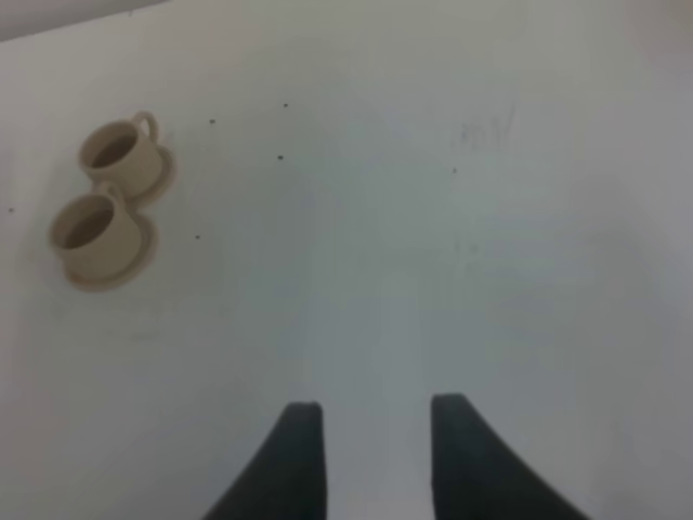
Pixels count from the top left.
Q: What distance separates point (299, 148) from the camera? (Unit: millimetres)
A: From where the picture was taken, point (299, 148) is about 544 mm away.
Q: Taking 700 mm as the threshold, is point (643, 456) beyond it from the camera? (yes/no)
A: no
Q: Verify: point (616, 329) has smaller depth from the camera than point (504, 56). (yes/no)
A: yes
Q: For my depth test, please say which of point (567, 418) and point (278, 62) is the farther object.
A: From the camera's viewpoint, the farther of point (567, 418) and point (278, 62) is point (278, 62).
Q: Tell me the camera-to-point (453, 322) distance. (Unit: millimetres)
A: Measured from the camera, point (453, 322) is 411 mm away.
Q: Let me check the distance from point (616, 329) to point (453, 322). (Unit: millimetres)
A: The 3D distance between point (616, 329) and point (453, 322) comes to 94 mm.
